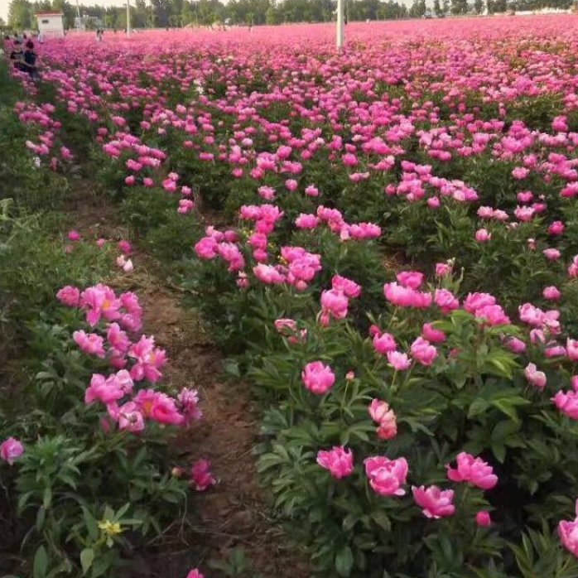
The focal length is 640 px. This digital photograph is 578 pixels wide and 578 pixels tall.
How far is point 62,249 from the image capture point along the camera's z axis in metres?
3.42

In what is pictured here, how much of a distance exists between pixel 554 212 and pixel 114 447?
13.2ft

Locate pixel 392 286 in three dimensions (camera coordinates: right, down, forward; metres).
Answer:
(0.40, -0.01, 2.43)

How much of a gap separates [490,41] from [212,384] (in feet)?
41.5

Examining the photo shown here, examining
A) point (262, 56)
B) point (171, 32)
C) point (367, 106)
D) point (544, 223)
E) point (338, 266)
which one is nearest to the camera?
point (338, 266)

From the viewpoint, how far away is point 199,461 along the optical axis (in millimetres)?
2447

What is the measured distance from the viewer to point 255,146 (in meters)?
6.33

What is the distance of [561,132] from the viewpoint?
5359 mm

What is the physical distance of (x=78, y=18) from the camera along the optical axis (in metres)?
71.8

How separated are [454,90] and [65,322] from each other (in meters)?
6.34

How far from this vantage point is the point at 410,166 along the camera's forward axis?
4.76 m

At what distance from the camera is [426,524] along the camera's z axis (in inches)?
75.8

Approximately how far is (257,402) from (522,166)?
331 cm

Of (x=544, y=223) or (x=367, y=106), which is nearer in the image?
(x=544, y=223)

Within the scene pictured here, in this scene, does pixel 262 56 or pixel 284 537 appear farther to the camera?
pixel 262 56

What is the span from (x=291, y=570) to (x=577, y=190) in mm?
3362

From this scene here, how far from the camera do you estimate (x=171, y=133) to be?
268 inches

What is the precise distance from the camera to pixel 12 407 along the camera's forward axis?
253 centimetres

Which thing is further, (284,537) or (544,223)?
(544,223)

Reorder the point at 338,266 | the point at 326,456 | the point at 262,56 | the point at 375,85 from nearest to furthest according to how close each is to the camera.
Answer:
1. the point at 326,456
2. the point at 338,266
3. the point at 375,85
4. the point at 262,56

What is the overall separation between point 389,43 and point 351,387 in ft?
46.3

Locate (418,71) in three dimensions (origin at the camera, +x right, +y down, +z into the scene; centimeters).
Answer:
(200, -336, 975)

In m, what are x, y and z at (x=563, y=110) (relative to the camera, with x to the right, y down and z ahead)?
(3.09, -2.01, 7.07)
